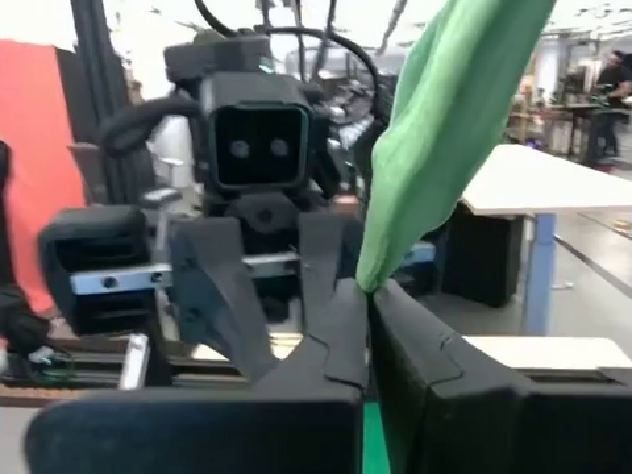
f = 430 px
Query: How far is the spot at (112, 250) away from the spot at (91, 331), in millimeters? Use a full sentence.
Result: Between the spot at (112, 250) and the spot at (91, 331), the distance is 38 millimeters.
Query: What's the range from the camera to the spot at (91, 331), in millimeters? Use a full sentence.
Result: The camera is separated from the spot at (91, 331) by 196 millimeters.
Query: How far back from the lens is the spot at (483, 265), in millimeters? Use a full sentence.
Result: The distance from the camera to the spot at (483, 265) is 2410 millimeters.
Query: Which sits in front relative to the camera, the spot at (112, 250) or the spot at (582, 108)? Use a full sentence.
Result: Between the spot at (112, 250) and the spot at (582, 108), the one more in the foreground is the spot at (112, 250).
Query: Range to the spot at (138, 287), in millimeters? Use a full sentence.
Result: The estimated depth of the spot at (138, 287) from the camera is 196 millimeters.
Query: The spot at (113, 329) is how far from the camera, in millimeters? Use a full sentence.
Result: The distance between the lens and the spot at (113, 329) is 198 millimeters.
Query: From this vantage point, how far off is the spot at (553, 344), in millimeters? Use a full sentence.
Result: The camera sees the spot at (553, 344) at a depth of 721 millimeters.
